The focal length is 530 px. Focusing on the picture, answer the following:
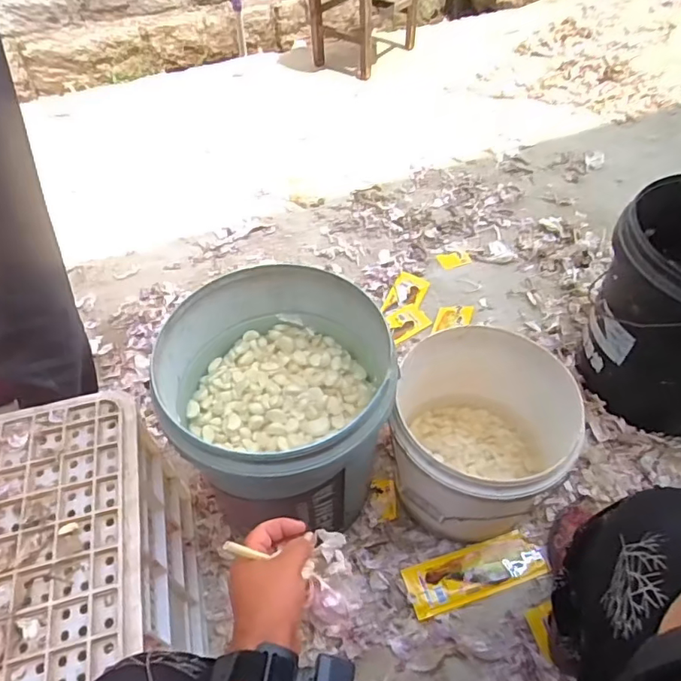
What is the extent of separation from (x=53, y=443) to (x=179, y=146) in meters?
1.303

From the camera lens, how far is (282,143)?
5.773 ft

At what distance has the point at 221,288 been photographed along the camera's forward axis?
0.752 m

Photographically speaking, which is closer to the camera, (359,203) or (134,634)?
(134,634)

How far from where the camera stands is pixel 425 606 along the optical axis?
781 mm

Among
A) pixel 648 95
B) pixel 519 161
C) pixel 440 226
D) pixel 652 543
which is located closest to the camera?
pixel 652 543

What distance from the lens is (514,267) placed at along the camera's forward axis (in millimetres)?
1302

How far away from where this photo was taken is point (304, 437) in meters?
0.739

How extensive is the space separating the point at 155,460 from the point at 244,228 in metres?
0.785

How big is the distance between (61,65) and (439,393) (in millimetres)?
2469

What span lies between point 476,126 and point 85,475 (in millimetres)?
1659

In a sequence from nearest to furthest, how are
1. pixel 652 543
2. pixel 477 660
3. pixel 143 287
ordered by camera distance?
pixel 652 543, pixel 477 660, pixel 143 287

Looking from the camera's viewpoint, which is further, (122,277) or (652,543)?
(122,277)

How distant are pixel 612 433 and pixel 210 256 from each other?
96.1cm

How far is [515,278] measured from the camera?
1.274 m

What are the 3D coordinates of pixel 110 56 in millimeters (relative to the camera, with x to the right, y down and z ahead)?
(-1064, -1315, 2465)

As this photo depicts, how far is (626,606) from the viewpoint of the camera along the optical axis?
1.366ft

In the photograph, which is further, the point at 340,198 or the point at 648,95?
the point at 648,95

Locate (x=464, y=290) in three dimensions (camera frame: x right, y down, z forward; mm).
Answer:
(290, -117, 1242)

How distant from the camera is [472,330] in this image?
2.615 ft

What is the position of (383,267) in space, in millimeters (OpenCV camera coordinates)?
(103, -174, 1265)

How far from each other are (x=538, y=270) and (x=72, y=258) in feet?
3.759

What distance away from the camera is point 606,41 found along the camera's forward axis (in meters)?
2.266
